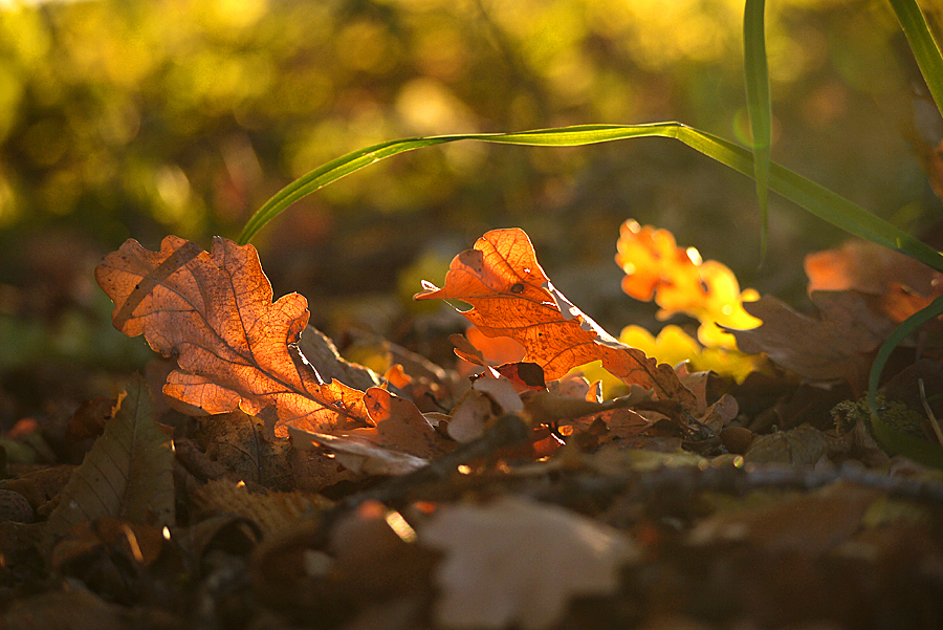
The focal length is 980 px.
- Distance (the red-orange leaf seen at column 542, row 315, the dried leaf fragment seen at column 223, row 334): 8.9 cm
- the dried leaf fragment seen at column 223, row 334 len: 8.5 cm
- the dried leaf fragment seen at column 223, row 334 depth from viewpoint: 27.3 cm
